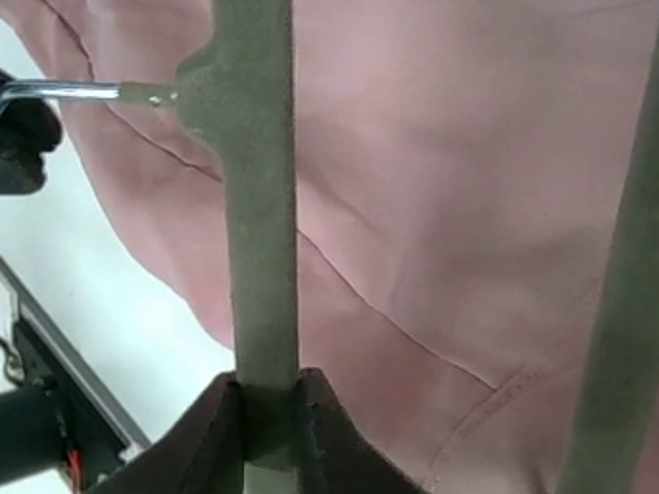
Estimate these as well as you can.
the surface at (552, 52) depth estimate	0.150 m.
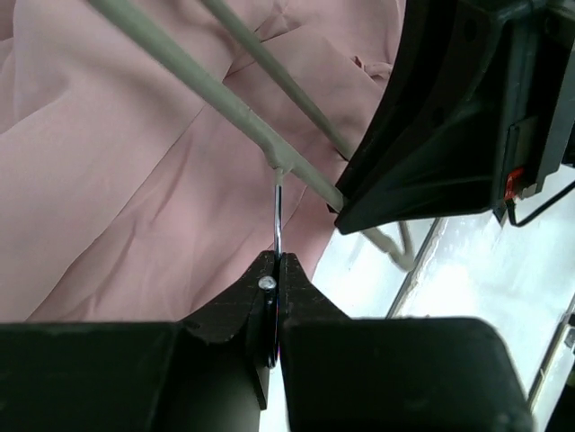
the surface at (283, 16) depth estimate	0.223 m.
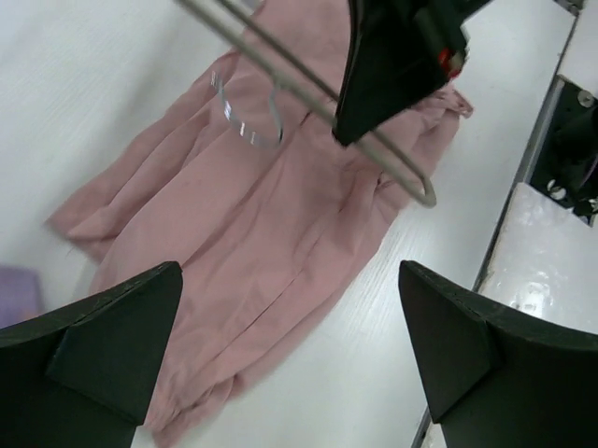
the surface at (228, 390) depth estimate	0.339 m.
